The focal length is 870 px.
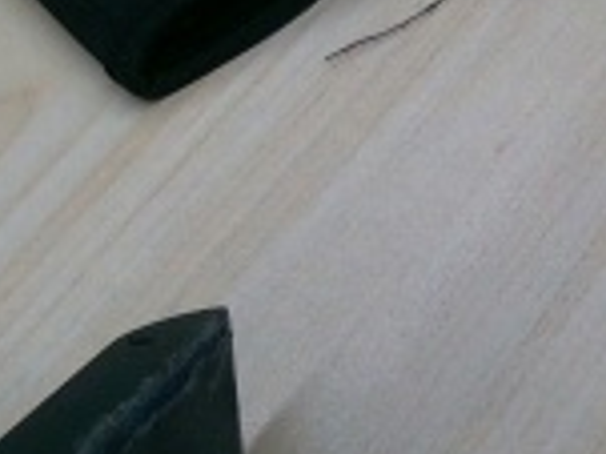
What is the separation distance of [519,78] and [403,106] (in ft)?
0.061

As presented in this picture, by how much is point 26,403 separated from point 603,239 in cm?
7.8

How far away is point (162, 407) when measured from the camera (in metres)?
0.078

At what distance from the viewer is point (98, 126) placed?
0.465 ft

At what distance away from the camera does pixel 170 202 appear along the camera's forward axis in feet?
0.432

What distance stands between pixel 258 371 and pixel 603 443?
0.147ft

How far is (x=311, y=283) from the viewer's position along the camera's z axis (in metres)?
0.120

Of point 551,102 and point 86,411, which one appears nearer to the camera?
point 86,411

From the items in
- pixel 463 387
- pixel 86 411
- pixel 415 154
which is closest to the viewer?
pixel 86 411

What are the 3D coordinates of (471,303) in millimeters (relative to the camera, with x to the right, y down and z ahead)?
(22, 10, 114)

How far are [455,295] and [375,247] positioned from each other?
0.014m

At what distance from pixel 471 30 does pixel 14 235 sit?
7.4 centimetres

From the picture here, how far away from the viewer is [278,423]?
0.363 ft

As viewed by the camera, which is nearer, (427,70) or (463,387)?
(463,387)

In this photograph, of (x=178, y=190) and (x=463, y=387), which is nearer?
(x=463, y=387)

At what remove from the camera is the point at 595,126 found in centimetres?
12.5

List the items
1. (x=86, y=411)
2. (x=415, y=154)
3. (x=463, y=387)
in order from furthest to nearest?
(x=415, y=154)
(x=463, y=387)
(x=86, y=411)

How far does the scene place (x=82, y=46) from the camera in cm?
14.9

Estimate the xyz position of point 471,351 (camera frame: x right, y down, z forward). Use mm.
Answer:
(22, 16, 110)

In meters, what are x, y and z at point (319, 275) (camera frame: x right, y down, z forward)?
(0.003, 0.007, 0.121)

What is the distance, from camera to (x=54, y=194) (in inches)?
5.35

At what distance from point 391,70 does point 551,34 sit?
26mm

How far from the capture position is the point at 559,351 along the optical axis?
0.108m
